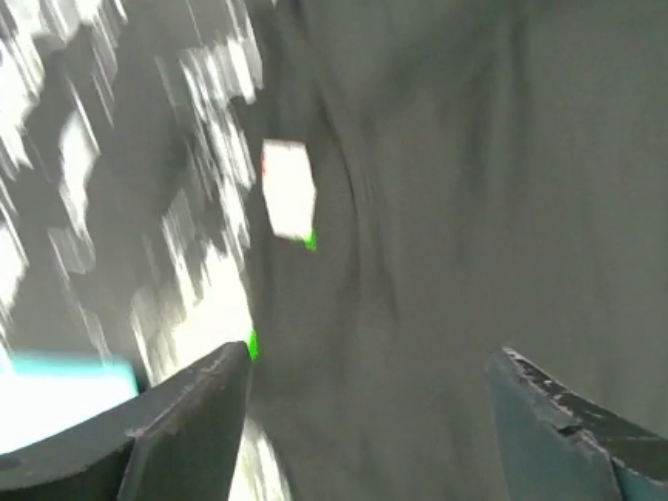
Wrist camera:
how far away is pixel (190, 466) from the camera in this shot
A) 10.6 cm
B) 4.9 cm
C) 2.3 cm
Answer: A
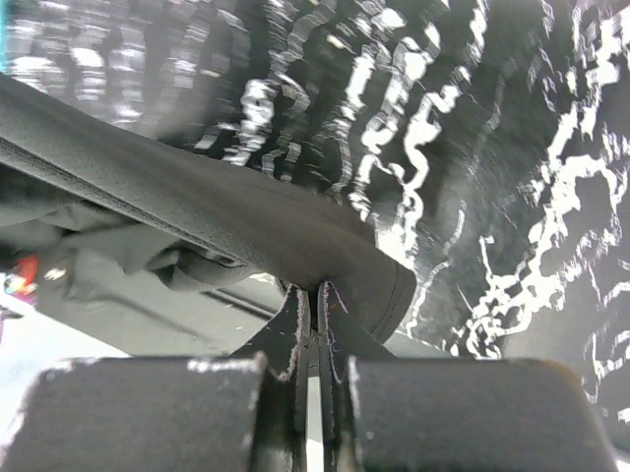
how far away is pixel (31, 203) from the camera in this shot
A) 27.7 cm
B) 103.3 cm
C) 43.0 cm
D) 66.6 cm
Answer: A
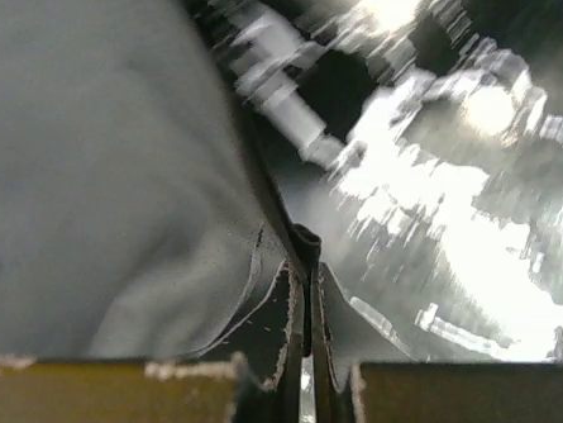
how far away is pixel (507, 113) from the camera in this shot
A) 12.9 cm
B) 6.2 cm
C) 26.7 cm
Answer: A
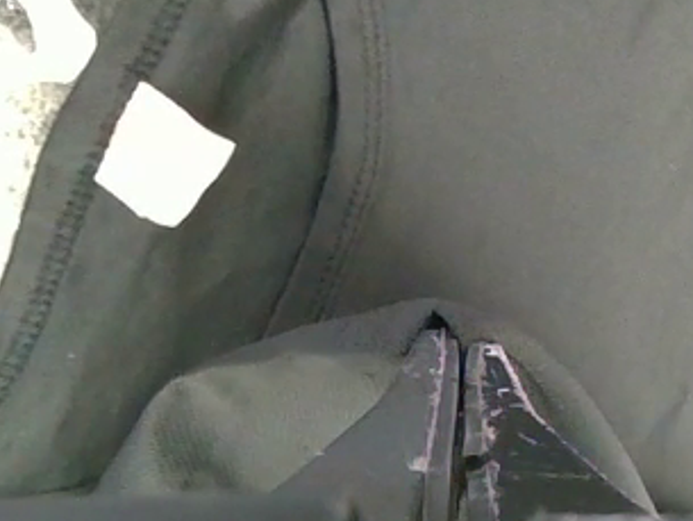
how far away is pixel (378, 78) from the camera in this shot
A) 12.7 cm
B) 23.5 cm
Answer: B
